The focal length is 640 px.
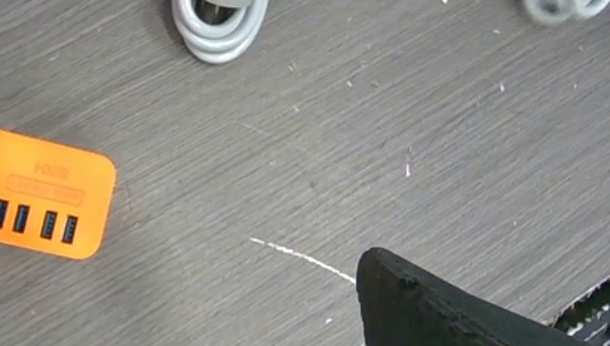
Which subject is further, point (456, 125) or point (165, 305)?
point (456, 125)

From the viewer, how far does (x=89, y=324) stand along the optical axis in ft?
0.98

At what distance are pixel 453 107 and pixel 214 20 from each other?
0.485 feet

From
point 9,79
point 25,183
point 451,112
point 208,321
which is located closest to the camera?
point 25,183

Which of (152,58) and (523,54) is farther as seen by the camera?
(523,54)

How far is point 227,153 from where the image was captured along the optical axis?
0.33m

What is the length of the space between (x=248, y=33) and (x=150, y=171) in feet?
0.28

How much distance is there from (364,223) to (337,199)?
0.065ft

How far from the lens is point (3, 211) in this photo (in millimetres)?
261

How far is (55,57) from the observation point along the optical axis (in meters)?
0.30

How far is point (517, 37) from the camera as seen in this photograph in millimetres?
405

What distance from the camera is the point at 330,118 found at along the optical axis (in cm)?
35.7

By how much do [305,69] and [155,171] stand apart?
99mm

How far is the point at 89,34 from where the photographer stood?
1.023 feet

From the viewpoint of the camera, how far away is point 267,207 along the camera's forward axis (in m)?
0.34

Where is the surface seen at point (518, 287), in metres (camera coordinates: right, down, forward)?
(0.117, 0.064, 0.390)

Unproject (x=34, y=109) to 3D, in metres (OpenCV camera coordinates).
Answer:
(-0.133, -0.032, 0.298)

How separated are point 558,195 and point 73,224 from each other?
0.917ft

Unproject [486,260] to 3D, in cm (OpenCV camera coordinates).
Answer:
(9.8, 4.9, 38.3)

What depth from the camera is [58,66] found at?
1.000 ft

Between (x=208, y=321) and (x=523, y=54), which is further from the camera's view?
(x=523, y=54)

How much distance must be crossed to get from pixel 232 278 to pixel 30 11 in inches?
6.68

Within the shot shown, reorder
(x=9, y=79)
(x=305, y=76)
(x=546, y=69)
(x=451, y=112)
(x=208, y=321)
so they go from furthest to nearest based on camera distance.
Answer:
(x=546, y=69)
(x=451, y=112)
(x=305, y=76)
(x=208, y=321)
(x=9, y=79)
